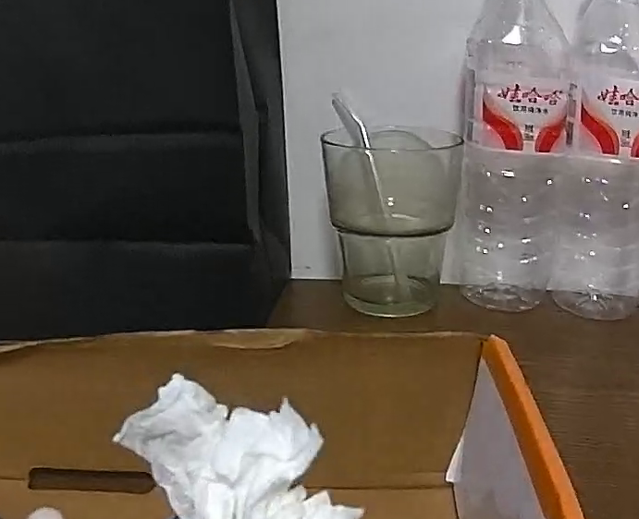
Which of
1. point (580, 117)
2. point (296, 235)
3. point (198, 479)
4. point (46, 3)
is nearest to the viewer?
point (198, 479)

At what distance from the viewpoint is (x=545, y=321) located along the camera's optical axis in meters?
0.421

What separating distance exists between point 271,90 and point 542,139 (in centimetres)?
16.2

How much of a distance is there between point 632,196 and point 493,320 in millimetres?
121

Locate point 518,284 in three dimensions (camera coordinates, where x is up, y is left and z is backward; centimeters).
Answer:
(-1.3, -13.0, -43.9)

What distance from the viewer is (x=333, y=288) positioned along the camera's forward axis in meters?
0.474

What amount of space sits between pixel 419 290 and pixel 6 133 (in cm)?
26.7

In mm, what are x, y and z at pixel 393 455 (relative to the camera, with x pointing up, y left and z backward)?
(-77, -30, -263)

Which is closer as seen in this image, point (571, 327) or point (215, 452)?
point (215, 452)

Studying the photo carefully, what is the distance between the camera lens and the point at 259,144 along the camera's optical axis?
0.384 metres

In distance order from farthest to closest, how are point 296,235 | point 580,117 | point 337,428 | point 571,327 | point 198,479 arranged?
point 296,235 → point 571,327 → point 580,117 → point 337,428 → point 198,479

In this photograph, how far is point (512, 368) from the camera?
22.0 cm

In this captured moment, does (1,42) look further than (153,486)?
Yes

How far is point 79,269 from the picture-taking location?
1.268ft

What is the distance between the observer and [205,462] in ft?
0.458

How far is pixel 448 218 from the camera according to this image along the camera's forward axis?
1.361 ft

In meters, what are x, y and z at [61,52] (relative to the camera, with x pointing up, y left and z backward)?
(0.119, 0.137, -0.348)

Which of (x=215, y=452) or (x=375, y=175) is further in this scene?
(x=375, y=175)

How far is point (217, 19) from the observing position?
0.325 meters

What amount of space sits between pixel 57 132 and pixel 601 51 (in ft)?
1.042

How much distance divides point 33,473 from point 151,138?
7.15 inches

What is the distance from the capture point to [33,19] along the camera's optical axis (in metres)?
0.345

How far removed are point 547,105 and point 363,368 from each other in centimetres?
22.1
